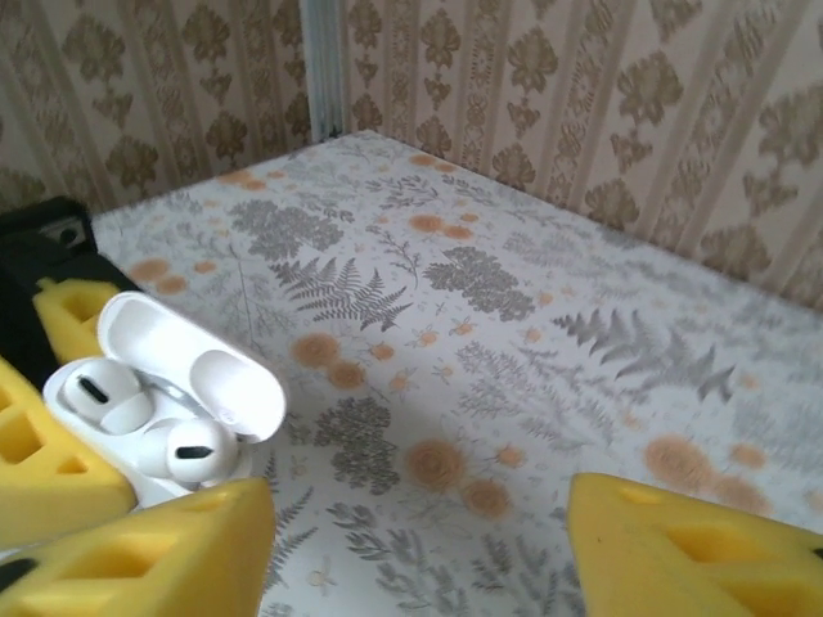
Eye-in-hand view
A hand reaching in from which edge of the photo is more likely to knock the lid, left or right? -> Left.
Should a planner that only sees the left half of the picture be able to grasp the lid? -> Yes.
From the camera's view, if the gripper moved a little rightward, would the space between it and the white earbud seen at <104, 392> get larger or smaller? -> Larger.
